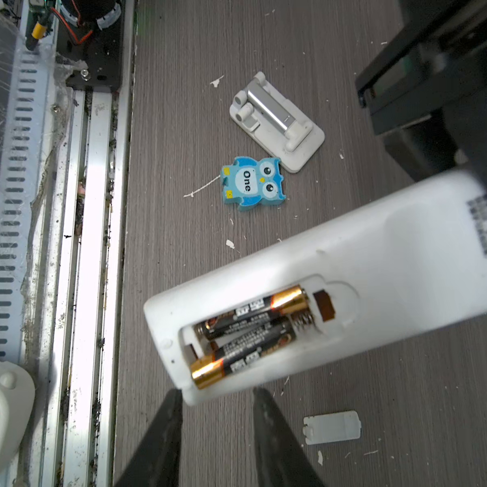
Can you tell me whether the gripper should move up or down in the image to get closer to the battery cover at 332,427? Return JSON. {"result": "down"}
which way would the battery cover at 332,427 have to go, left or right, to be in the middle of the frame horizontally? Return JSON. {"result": "left"}
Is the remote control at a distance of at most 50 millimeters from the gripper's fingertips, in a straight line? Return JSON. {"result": false}
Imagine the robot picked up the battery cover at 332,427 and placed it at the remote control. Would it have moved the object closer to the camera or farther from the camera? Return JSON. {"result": "closer"}
